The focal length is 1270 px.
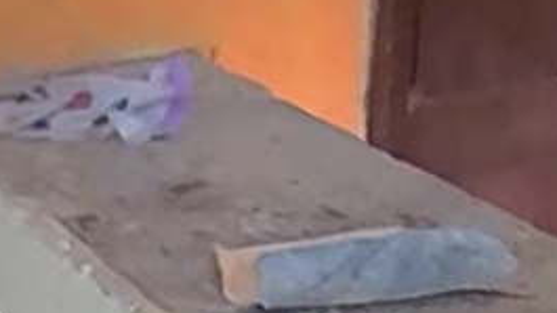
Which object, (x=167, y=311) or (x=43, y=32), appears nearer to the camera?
(x=167, y=311)

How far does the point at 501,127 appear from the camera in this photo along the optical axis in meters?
1.329

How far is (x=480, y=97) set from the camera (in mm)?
1307

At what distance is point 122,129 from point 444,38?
0.569m

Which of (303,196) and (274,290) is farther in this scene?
(303,196)

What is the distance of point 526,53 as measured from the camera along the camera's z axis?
1326 mm

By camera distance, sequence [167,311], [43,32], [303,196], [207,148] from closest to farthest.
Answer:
[167,311] < [303,196] < [207,148] < [43,32]

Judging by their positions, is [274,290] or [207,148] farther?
[207,148]

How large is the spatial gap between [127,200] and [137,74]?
0.468ft

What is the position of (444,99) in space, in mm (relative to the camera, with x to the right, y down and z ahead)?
(166, -56, 1283)

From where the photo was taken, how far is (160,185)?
0.689m

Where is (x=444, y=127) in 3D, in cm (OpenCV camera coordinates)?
(16.8, -2.9, 129.2)

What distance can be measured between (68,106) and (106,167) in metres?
0.093

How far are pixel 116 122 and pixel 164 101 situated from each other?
0.032 meters

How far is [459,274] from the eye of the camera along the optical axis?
56.9cm

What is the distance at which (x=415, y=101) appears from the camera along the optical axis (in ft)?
4.129

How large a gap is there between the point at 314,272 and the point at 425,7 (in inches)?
28.18

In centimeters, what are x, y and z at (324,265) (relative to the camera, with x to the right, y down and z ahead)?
(2.1, 4.9, 56.8)

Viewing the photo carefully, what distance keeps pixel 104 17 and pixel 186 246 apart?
36.3 cm

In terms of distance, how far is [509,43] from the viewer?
1314 millimetres

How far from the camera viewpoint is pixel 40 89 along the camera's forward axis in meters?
0.821

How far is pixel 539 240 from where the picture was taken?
61.7cm

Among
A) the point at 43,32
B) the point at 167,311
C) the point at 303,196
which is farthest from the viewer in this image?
the point at 43,32
